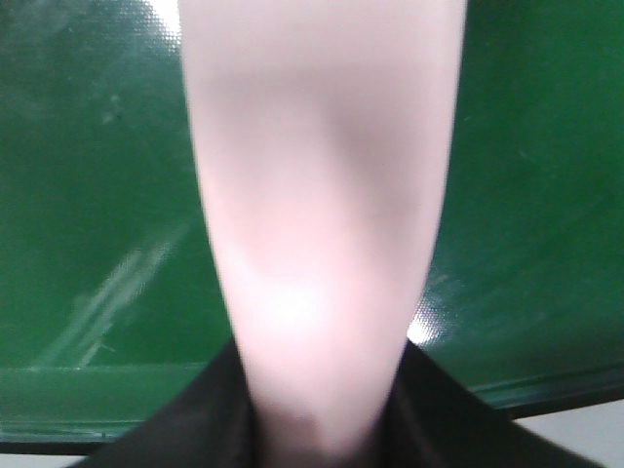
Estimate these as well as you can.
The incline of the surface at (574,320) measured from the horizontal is 0°.
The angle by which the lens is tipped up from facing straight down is 25°.
